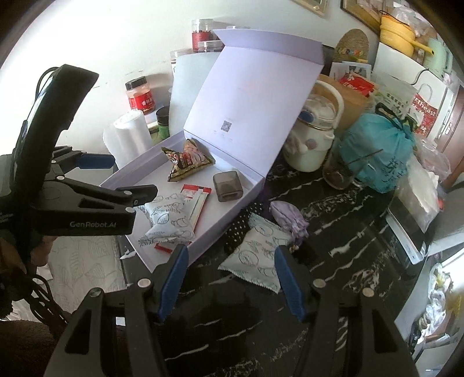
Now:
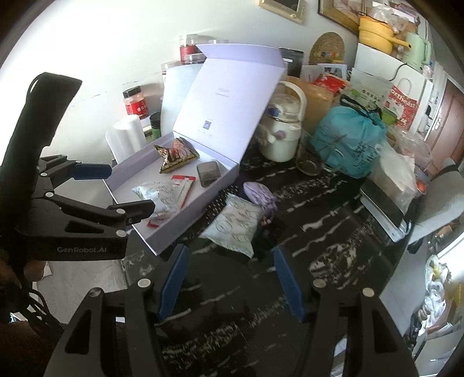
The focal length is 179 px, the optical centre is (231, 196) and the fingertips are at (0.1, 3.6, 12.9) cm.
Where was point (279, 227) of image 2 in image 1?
[309, 256]
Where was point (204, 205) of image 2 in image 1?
[223, 226]
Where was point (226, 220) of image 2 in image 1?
[251, 251]
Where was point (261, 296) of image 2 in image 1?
[284, 331]
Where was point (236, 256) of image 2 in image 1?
[260, 288]
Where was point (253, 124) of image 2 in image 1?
[285, 131]
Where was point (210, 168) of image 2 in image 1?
[229, 178]
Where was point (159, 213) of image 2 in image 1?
[170, 237]
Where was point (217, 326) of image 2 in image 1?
[237, 360]
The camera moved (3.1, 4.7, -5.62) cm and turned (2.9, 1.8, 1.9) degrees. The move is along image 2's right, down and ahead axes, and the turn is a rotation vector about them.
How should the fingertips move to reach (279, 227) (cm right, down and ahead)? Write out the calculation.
In image 1: (309, 256)
Lens distortion: too large to triangulate
Depth ~ 32.9 cm
Right of the camera ~ 9.1 cm
Down from the camera ~ 5.8 cm
Offset = (right, down, depth) - fingertips = (9.1, 5.8, 32.9) - (0.1, 3.6, 12.9) = (9.0, 2.2, 20.0) cm
Is that point where the fingertips would close? no
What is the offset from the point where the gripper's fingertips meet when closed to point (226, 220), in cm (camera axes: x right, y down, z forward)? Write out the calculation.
In image 1: (251, 251)
Lens distortion: small
Corrected for the turn = (251, 251) rotated by (-2.9, -1.8, -1.9) degrees = (248, 260)
Disparity in y = 260 - 220 = 40 px
Pixels from centre = 260 - 196 = 64 px
Depth = (focal length * move down - pixels from centre * move ahead) / disparity = (179 * 4.7 - 64 * (-5.62)) / 40 = (841.3 - (-359.68)) / 40 = 1200.98 / 40 = 30.0 cm
Right of the camera = (x - centre x) * depth / focal length = (226 - 231) * 30.0 / 179 = -0.8 cm
Down from the camera = (y - centre y) * depth / focal length = (220 - 196) * 30.0 / 179 = 4.0 cm
Offset = (right, down, depth) - fingertips = (-0.8, 4.0, 30.0) - (0.1, 3.6, 12.9) = (-0.9, 0.4, 17.1) cm
Is that point where the fingertips would close? no
